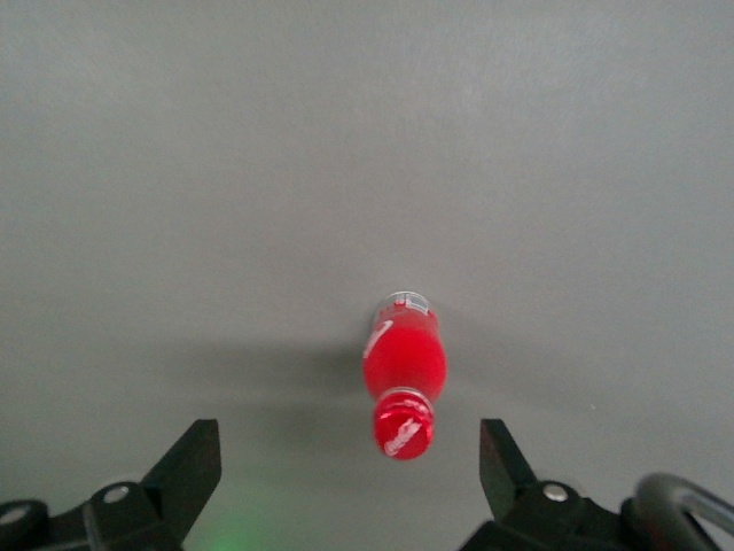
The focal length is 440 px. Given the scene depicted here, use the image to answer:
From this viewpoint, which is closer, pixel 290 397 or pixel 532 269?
pixel 532 269

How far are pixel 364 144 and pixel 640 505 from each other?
1.001 feet

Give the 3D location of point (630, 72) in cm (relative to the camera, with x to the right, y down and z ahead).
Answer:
(19.3, -15.2, 32.8)

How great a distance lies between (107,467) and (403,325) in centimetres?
33.8

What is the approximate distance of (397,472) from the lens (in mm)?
402

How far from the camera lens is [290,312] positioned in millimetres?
376

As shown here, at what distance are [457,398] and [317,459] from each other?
0.459 ft

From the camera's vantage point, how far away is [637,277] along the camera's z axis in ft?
1.174

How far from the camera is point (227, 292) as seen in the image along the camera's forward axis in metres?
0.376

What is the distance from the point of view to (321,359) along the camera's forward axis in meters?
0.383

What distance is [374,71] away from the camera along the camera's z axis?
1.110 feet

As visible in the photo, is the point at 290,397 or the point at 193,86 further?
the point at 290,397

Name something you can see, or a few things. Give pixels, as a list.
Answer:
- bottle (404, 367)

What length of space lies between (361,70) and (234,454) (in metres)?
0.350

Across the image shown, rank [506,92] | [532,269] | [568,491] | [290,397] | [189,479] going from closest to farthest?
1. [568,491]
2. [189,479]
3. [506,92]
4. [532,269]
5. [290,397]

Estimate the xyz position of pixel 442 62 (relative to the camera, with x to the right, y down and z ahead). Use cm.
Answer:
(5.3, -16.3, 33.5)

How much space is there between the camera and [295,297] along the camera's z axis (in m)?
0.374

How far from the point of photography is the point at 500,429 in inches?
4.82
